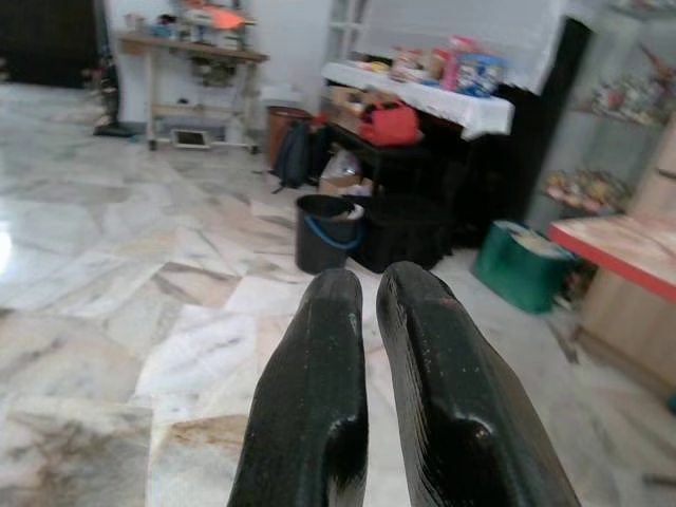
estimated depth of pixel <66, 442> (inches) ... 38
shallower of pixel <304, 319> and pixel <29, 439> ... pixel <304, 319>
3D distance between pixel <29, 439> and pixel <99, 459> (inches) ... 7
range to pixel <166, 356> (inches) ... 49
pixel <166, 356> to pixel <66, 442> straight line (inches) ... 13
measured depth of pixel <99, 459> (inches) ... 37
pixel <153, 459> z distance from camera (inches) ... 37
